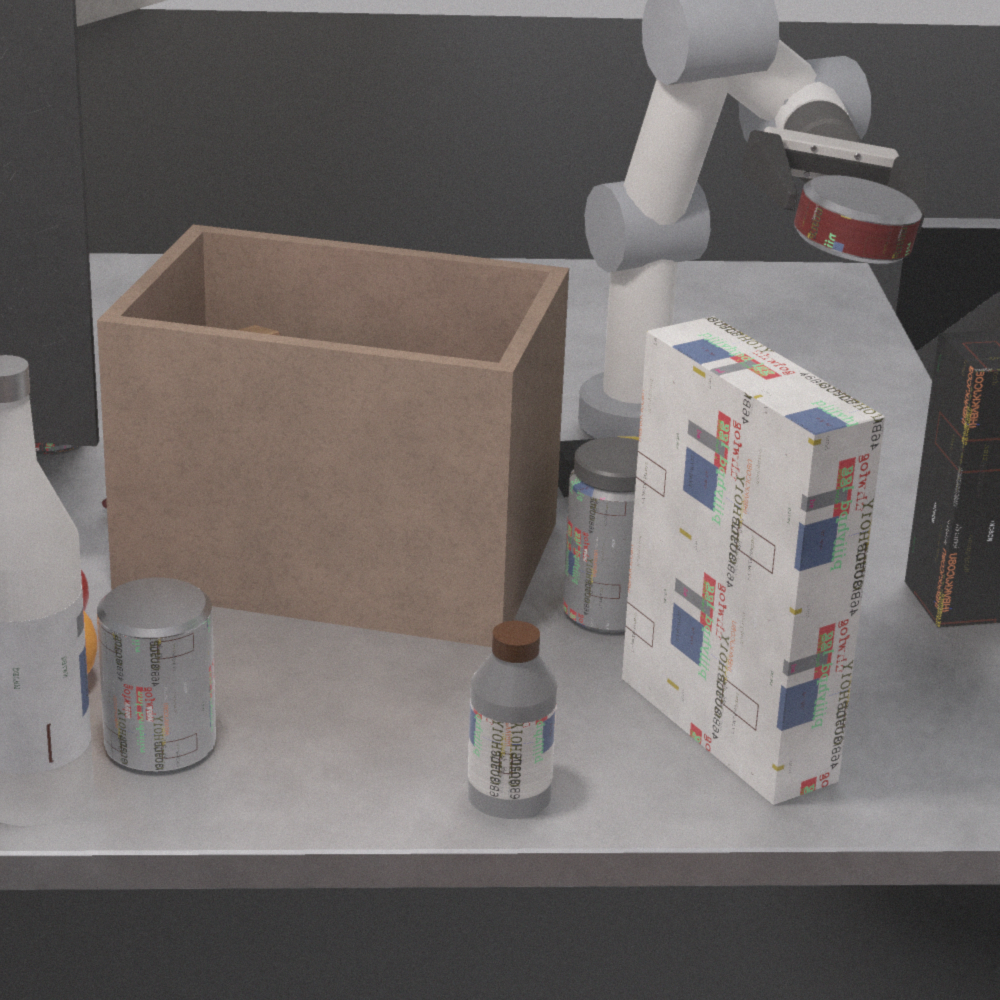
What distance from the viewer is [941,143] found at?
205.34 inches

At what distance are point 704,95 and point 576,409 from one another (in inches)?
13.92

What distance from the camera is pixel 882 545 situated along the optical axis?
1.768m

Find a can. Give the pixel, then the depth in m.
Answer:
(857, 219), 1.521 m

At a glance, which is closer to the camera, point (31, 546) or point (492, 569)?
point (31, 546)

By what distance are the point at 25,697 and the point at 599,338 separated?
2.942ft

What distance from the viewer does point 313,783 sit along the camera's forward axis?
4.760 ft

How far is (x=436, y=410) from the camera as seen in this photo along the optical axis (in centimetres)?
153.3

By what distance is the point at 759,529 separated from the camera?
1.392 meters

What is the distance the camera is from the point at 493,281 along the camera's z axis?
168.5 centimetres

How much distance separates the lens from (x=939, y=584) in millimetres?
1647

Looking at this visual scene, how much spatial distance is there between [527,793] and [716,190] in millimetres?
3589

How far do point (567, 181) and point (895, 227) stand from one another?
3.403 meters

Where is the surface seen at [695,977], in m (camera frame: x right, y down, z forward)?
(0.222, 0.542, 2.515)

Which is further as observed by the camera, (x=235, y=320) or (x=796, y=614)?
(x=235, y=320)

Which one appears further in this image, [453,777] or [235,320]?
[235,320]

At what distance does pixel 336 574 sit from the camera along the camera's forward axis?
1611mm

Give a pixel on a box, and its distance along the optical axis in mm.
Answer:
[749, 553], 1407 mm

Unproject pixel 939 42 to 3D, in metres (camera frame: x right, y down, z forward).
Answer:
(1.187, -1.235, 5.984)
